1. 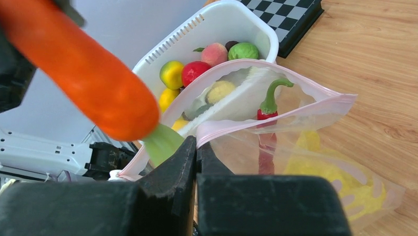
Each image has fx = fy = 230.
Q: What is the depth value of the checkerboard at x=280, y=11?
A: 57.1 centimeters
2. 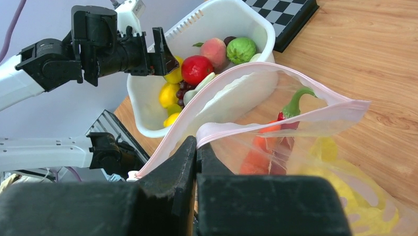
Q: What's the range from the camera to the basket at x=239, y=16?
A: 54.4 centimeters
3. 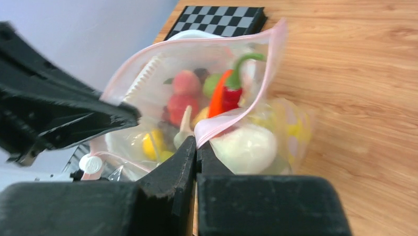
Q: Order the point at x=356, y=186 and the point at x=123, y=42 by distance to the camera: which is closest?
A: the point at x=356, y=186
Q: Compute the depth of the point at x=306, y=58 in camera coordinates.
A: 52.2 centimeters
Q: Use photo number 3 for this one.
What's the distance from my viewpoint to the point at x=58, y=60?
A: 68.8 centimeters
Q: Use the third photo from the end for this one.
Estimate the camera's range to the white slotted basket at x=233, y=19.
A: 54.1 centimeters
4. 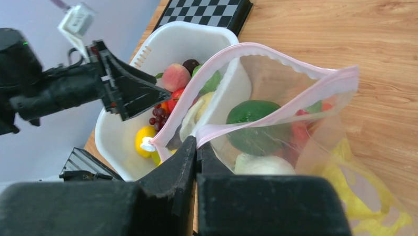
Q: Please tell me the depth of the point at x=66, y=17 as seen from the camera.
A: 28.1 centimeters
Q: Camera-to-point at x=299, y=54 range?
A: 49.2 centimeters
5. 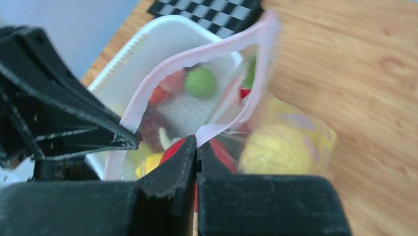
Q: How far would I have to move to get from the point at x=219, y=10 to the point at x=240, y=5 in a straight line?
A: 5.7 centimeters
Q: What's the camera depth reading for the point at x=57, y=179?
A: 49.9 centimeters
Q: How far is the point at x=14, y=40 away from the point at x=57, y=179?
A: 44.9 centimeters
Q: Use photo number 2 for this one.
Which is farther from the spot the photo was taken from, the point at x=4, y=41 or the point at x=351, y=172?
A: the point at x=4, y=41
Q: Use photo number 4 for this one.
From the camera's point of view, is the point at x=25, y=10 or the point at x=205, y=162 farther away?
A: the point at x=25, y=10
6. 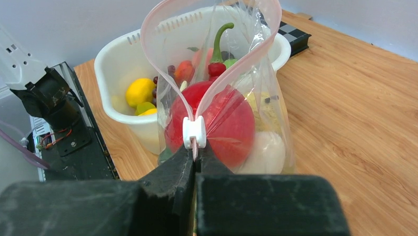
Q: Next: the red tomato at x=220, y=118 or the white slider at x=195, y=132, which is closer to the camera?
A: the white slider
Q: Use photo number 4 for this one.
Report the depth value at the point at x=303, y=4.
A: 53.2 centimeters
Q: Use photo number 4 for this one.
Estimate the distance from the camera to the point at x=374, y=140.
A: 36.8 centimeters
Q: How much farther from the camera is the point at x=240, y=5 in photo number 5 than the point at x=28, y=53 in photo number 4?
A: 29.4 centimeters
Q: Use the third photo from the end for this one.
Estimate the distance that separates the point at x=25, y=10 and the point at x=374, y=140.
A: 88.7 centimeters
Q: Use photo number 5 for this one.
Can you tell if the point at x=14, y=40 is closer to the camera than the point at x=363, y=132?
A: yes
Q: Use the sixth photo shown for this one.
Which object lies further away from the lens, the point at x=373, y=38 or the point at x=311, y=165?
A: the point at x=373, y=38
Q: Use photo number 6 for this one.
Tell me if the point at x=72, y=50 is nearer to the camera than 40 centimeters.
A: no
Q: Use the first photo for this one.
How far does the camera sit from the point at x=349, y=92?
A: 44.1 centimeters
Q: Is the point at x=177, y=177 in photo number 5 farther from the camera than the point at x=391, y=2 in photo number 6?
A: no
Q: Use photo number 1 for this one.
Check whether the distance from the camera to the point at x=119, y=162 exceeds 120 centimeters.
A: no
